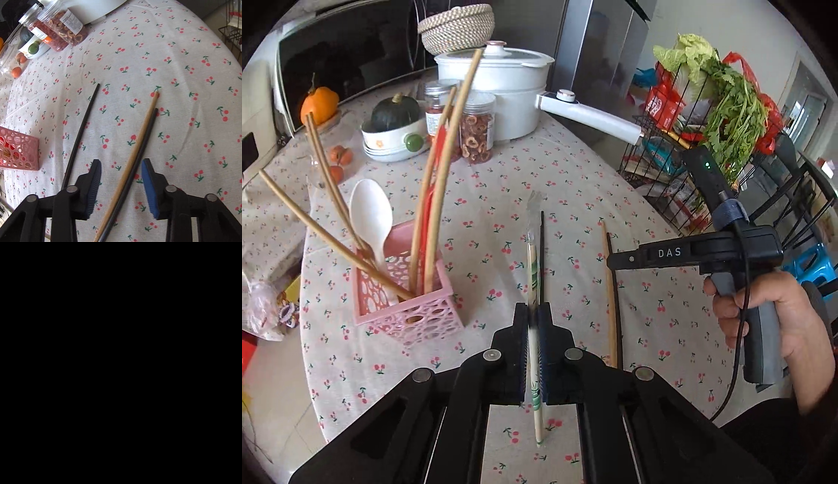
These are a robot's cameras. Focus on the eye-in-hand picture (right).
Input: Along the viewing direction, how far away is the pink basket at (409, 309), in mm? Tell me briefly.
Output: The pink basket at (409, 309) appears at a camera distance of 146mm.
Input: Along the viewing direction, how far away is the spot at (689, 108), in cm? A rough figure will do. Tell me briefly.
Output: Relative to the camera, the spot at (689, 108) sits at a depth of 32cm.
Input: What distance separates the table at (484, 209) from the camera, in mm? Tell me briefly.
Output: Measured from the camera, the table at (484, 209) is 326mm away.
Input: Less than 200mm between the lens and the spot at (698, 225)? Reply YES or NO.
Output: NO
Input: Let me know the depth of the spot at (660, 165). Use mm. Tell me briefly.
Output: Relative to the camera, the spot at (660, 165) sits at a depth of 456mm.
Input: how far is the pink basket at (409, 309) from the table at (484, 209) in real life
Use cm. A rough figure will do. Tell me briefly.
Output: The distance of the table at (484, 209) from the pink basket at (409, 309) is about 21cm.
